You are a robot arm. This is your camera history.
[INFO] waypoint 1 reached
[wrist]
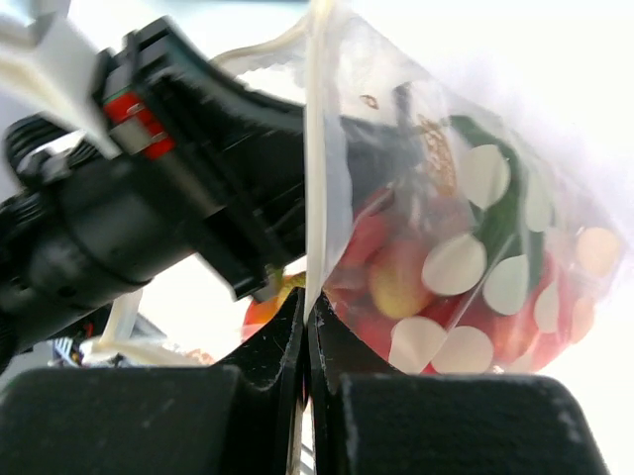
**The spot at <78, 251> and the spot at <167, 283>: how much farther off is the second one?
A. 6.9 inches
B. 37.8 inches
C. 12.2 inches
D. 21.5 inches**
C

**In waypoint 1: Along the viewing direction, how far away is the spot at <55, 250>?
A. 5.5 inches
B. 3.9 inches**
A

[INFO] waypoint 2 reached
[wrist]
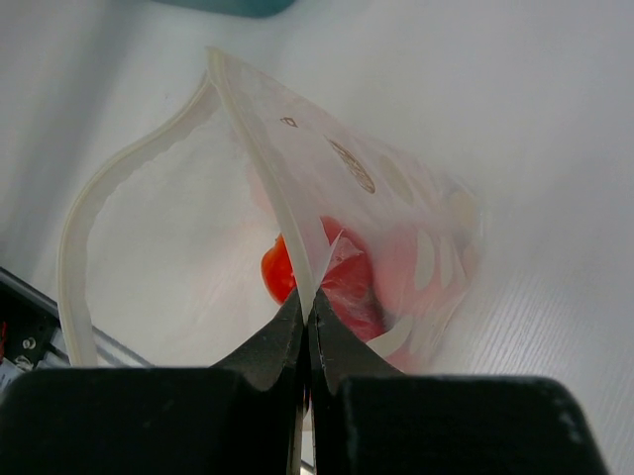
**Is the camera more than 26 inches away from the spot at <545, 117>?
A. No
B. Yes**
A

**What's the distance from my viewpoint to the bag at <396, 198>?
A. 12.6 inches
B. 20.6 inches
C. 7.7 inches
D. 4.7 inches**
A

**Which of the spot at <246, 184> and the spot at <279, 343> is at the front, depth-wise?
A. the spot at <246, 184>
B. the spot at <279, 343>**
B

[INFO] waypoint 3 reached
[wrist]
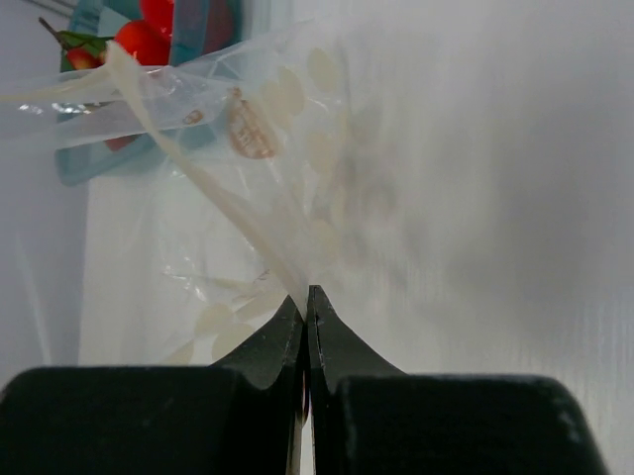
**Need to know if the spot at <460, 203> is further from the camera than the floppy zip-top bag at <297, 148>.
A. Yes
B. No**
B

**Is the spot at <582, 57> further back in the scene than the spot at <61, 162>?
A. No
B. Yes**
A

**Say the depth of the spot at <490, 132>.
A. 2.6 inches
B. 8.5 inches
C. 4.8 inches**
B

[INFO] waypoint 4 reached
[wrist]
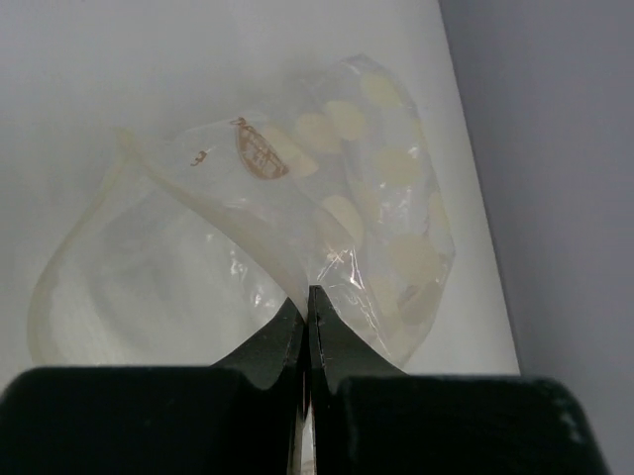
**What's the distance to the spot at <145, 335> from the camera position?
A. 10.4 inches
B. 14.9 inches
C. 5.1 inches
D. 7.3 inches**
A

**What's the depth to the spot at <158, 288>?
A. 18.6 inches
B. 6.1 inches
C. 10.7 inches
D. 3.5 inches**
C

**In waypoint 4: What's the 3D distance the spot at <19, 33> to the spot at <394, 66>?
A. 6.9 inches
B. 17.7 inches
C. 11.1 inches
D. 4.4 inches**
C

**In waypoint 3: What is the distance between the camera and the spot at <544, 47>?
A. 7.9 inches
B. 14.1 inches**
A

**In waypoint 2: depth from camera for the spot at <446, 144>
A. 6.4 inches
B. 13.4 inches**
B

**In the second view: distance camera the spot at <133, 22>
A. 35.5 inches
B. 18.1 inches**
B

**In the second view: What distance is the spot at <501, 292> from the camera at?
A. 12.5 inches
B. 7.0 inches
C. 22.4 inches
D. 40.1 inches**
A

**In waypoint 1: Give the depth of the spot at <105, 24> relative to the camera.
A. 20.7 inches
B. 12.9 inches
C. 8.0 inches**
A

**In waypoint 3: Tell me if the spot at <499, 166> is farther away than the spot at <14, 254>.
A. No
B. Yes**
A

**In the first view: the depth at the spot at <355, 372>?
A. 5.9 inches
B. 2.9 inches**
B

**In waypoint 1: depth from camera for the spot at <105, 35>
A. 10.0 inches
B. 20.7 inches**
B

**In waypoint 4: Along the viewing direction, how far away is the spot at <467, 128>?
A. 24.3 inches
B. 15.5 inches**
B

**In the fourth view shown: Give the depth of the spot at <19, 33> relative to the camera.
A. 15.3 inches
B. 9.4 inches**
B

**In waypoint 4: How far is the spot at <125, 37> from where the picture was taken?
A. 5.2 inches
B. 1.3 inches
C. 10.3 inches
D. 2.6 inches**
C

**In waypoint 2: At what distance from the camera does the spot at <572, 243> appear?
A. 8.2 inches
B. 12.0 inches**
B

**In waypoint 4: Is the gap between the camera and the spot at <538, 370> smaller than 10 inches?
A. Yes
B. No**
B

